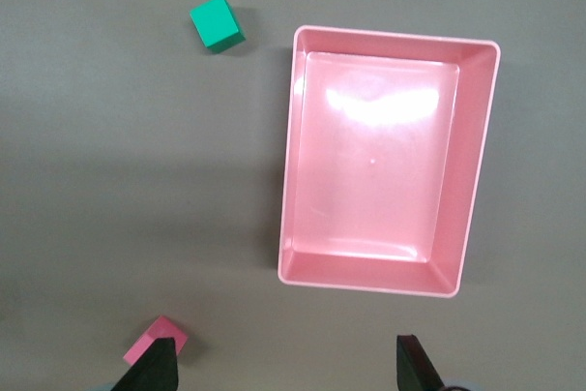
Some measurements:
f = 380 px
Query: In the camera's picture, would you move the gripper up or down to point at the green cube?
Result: up
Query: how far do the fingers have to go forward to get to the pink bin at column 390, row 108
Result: ~396mm
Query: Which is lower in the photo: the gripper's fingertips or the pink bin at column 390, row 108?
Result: the gripper's fingertips
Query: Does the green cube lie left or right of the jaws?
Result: left
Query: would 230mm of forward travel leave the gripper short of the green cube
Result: yes
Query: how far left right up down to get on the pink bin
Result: right 128mm, up 154mm
